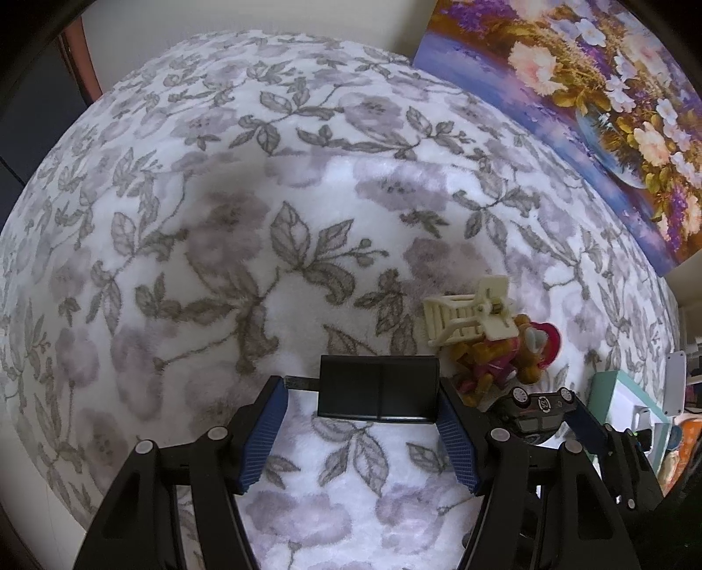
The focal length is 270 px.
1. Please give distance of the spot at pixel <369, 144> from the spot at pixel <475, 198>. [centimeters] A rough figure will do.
10
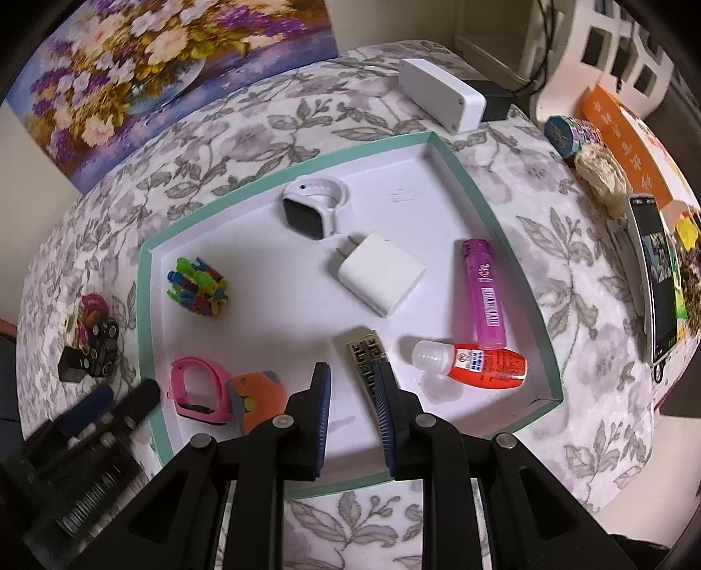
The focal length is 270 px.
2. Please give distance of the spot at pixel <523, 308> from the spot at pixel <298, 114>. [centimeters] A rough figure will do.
30
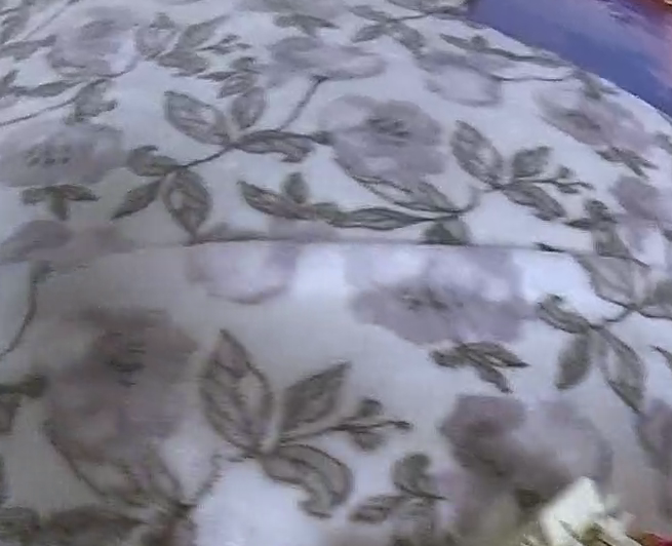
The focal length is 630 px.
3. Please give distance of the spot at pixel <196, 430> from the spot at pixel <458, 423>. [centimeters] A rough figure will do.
10
